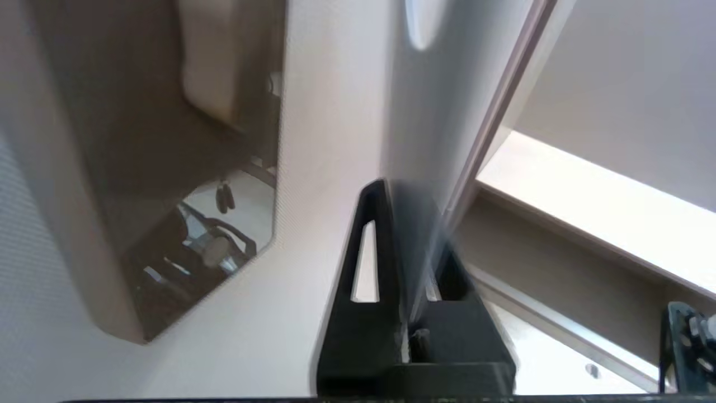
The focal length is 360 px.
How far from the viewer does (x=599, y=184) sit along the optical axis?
1073 millimetres

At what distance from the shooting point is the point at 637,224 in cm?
97.2

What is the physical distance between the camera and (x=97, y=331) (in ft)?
0.476

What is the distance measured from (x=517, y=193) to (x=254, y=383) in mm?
888

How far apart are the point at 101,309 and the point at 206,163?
0.069 meters

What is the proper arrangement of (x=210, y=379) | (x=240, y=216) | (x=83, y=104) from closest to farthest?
(x=83, y=104), (x=240, y=216), (x=210, y=379)

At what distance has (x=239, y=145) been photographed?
0.529 ft

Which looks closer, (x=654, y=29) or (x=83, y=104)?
(x=83, y=104)

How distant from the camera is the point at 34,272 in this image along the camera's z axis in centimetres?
11.2

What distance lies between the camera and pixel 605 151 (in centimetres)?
110.6

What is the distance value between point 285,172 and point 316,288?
17.2cm

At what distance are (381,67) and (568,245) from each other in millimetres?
1232

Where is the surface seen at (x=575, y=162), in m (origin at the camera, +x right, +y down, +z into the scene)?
(0.678, -0.137, 1.135)

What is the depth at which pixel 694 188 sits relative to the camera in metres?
1.030

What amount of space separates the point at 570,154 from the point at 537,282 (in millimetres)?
426

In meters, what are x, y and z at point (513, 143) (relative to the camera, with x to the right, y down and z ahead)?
(0.500, -0.202, 1.179)

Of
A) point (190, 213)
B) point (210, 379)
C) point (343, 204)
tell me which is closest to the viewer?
point (190, 213)

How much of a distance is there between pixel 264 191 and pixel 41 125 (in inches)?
4.39

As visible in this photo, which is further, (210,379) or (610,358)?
(610,358)

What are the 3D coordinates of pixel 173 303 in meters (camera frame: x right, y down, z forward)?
(-0.090, 0.047, 0.175)

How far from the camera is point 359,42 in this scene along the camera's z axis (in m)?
0.215

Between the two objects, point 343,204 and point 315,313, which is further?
point 315,313

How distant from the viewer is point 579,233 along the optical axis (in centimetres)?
91.6
